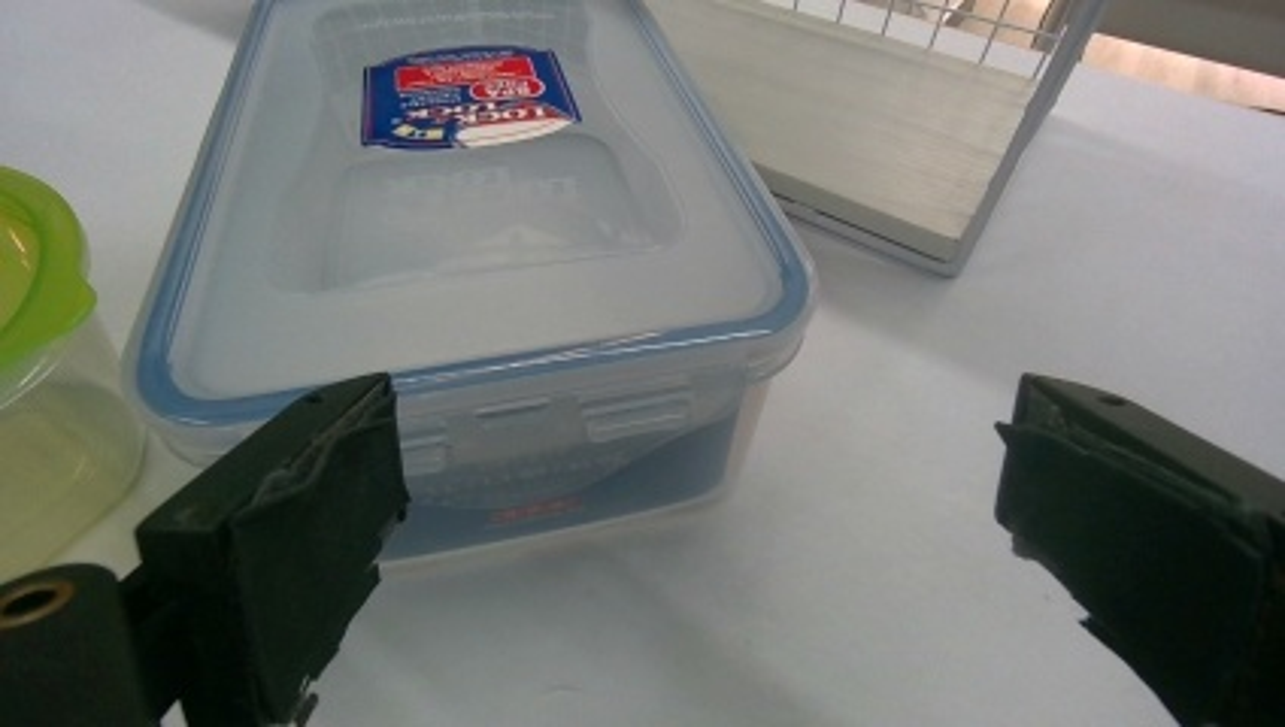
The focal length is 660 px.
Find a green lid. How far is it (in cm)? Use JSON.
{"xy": [46, 295], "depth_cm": 12.5}
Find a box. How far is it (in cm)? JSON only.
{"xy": [480, 219], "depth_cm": 14.1}
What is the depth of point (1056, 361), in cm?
20.9
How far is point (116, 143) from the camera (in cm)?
27.2
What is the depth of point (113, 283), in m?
0.218
